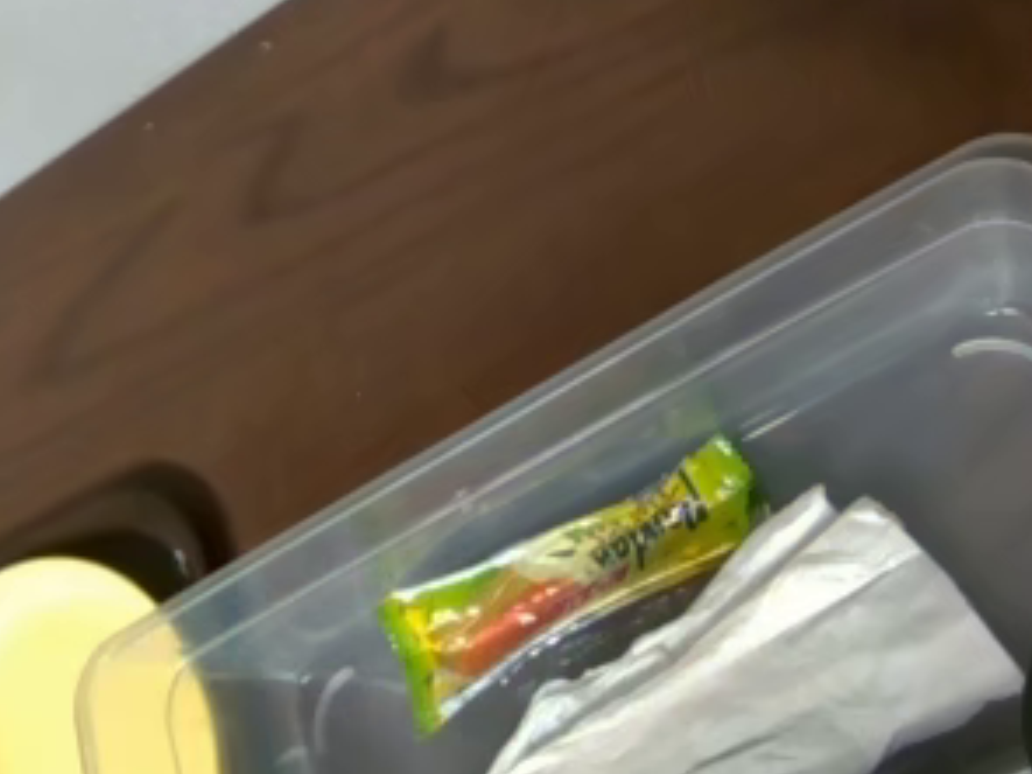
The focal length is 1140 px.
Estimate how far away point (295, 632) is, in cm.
39.9
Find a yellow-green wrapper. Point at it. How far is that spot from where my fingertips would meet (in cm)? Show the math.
Where the fingertips would meet: at (449, 696), depth ≈ 9.5 cm
Yellow-green wrapper: at (467, 618), depth ≈ 36.3 cm
Ahead = object depth − fingertip depth = 36.3 − 9.5 = 26.8 cm
Right of the fingertips ≈ 0.5 cm
Down from the fingertips ≈ 7.4 cm
Distance = √(ahead² + right² + down²) = √(26.8² + 0.5² + 7.4²) = 27.8 cm
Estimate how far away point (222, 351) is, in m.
0.492
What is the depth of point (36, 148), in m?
0.571
